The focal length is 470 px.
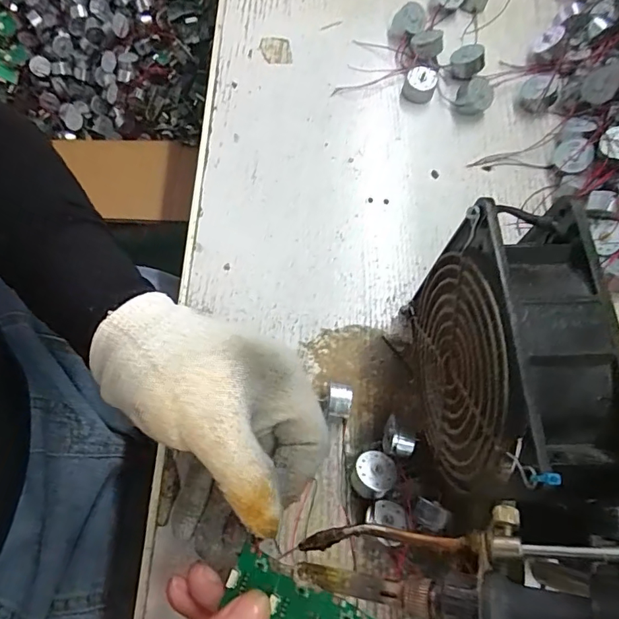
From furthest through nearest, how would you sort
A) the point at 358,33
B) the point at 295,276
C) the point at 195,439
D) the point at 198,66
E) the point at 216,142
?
the point at 198,66 → the point at 358,33 → the point at 216,142 → the point at 295,276 → the point at 195,439

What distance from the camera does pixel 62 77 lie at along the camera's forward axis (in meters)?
0.543

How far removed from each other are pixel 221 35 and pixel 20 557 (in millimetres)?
446

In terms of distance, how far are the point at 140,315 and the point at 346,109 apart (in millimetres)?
252

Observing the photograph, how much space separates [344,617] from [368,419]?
120 mm

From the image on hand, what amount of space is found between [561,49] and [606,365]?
1.008 feet

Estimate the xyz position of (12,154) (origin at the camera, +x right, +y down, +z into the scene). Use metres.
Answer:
(-0.192, -0.100, 0.286)

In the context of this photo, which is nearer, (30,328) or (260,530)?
(260,530)

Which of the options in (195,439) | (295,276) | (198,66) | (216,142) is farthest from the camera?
(198,66)

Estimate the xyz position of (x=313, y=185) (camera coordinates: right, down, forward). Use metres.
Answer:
(0.002, -0.090, 0.343)

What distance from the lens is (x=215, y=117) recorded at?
0.359 m

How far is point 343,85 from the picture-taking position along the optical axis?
0.377 m

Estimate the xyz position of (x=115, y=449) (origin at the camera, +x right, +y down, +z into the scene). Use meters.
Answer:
(-0.167, 0.120, 0.382)

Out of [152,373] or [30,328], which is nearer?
[152,373]

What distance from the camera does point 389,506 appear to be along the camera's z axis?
0.257 m

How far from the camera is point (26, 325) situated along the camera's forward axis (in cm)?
35.1

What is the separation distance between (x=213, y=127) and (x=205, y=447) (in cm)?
26.1

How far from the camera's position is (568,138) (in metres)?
0.354

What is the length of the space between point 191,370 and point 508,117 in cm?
32.2

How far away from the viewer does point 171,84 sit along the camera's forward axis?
534mm

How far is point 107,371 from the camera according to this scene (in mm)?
199

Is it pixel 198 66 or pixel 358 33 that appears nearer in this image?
pixel 358 33

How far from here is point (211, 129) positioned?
35.5 cm
